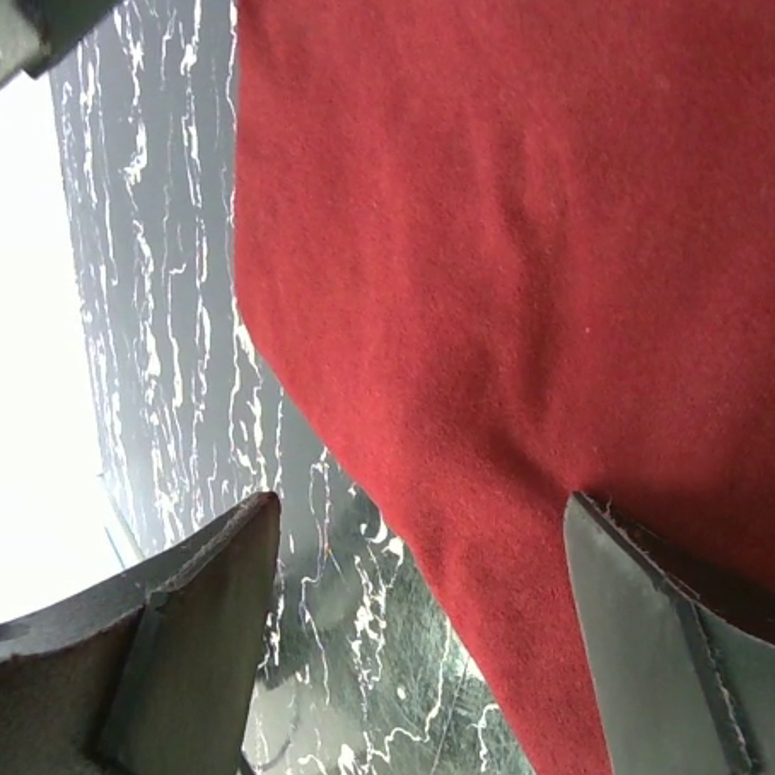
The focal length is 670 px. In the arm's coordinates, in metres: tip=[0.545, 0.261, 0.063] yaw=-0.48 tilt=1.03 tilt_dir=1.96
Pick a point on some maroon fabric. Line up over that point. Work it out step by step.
Maroon fabric: at (632, 251)
Going straight down, the gripper lands at: (484, 483)
Offset right in the image ≈ 0.038 m
Offset up in the image ≈ 0.055 m
Image right, in the arm's axes = (cos(yaw), sin(yaw)) = (cos(-0.48), sin(-0.48)) = (0.887, -0.462)
Image up, in the arm's axes = (-sin(yaw), cos(yaw)) = (0.462, 0.887)
Move = offset right × image right + offset up × image up = 0.038 × (0.887, -0.462) + 0.055 × (0.462, 0.887) = (0.059, 0.031) m
Goal = tip + move = (0.545, 0.261) + (0.059, 0.031) = (0.604, 0.292) m
Distance to move = √(0.059² + 0.031²) = 0.067 m
Lined up already (within 0.02 m)? 0.067 ≥ 0.02, so no
